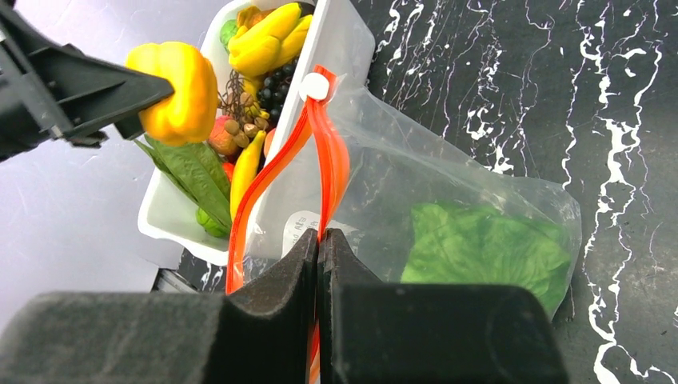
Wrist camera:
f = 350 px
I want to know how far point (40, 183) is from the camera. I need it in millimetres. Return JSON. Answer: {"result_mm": 591}
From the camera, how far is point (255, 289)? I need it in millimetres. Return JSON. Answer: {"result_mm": 84}
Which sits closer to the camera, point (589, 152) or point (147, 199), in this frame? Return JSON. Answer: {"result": "point (589, 152)"}
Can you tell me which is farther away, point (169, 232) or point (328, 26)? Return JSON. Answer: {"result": "point (169, 232)"}
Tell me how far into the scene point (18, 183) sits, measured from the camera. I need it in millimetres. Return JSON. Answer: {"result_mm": 571}
